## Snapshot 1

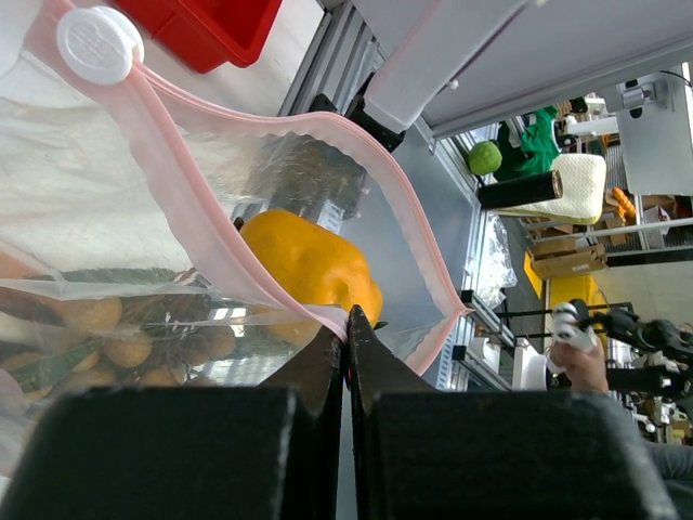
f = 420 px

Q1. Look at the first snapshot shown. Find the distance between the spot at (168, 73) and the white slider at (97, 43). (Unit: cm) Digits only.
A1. 36.5

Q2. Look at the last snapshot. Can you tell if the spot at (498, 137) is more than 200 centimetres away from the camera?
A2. No

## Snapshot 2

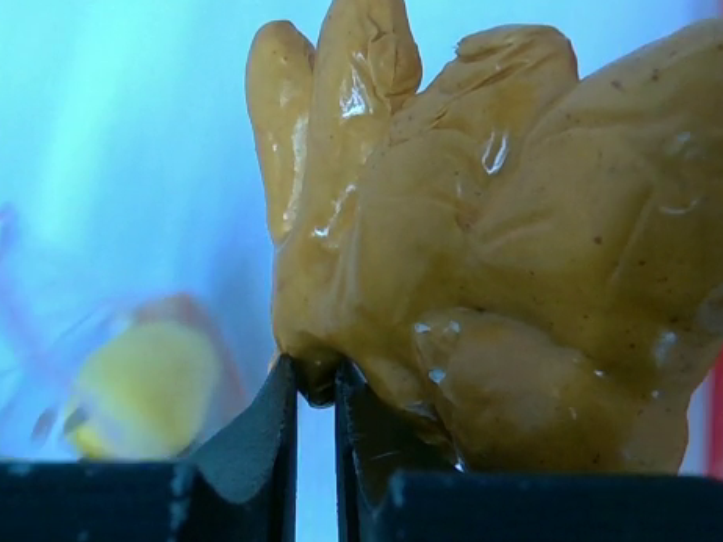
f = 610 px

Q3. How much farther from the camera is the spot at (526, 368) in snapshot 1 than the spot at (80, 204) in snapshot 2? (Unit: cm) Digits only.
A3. 42.3

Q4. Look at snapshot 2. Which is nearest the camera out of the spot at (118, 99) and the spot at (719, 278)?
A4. spot at (719, 278)

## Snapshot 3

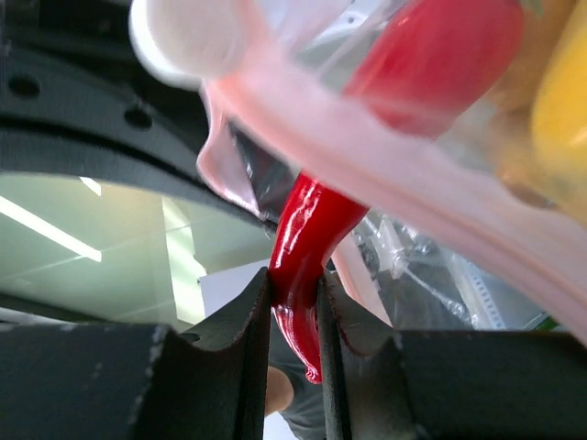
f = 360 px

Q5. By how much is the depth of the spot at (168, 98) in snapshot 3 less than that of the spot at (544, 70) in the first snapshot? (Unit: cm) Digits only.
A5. 57.9

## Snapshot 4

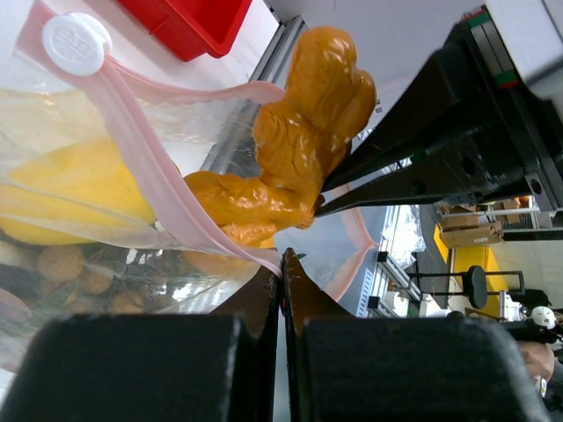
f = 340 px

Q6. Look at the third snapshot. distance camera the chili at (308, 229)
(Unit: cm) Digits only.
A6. 12.8

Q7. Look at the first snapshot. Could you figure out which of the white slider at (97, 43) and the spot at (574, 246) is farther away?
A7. spot at (574, 246)

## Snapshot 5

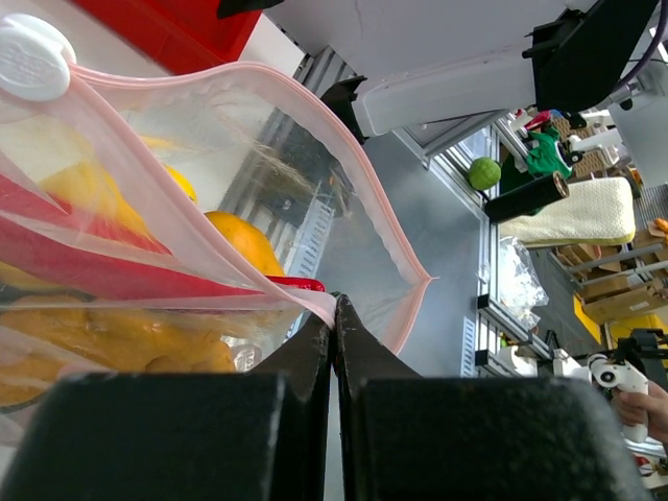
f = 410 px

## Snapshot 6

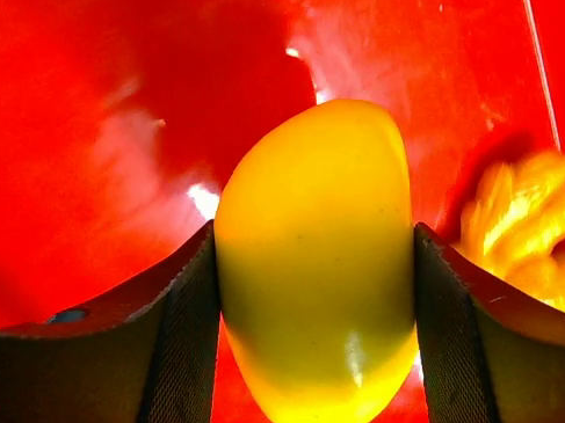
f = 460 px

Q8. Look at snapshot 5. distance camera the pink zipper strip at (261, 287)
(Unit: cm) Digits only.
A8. 10.9

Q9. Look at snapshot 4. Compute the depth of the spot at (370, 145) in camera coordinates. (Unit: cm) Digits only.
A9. 17.2

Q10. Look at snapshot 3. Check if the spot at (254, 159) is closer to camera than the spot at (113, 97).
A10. No

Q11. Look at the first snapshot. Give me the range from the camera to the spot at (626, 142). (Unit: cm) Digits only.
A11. 95.6

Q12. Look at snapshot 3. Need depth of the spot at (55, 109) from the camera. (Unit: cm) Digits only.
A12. 12.2

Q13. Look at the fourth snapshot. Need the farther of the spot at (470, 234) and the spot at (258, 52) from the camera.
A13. spot at (470, 234)

